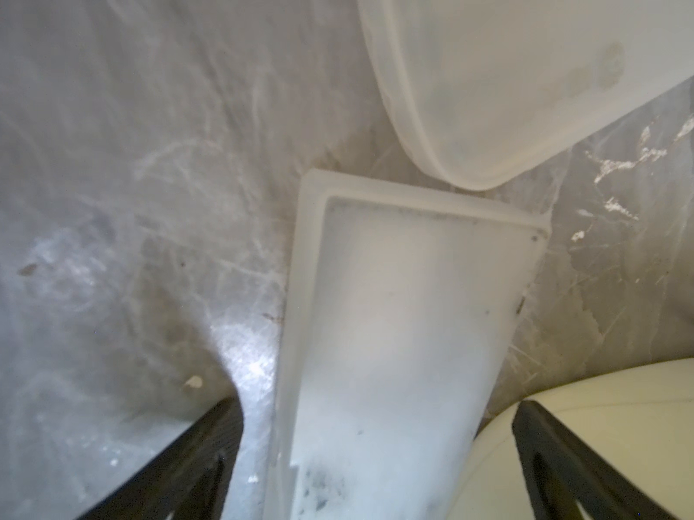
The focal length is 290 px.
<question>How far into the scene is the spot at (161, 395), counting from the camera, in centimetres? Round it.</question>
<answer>It's roughly 9 cm from the lens.</answer>
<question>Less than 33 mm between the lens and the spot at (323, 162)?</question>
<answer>no</answer>
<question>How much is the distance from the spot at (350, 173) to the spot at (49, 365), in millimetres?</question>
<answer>Around 90 mm.</answer>
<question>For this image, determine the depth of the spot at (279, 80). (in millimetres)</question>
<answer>It's roughly 70 mm from the lens.</answer>
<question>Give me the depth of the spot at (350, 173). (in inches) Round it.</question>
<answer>Looks like 3 in.</answer>
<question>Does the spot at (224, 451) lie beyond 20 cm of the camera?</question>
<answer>no</answer>
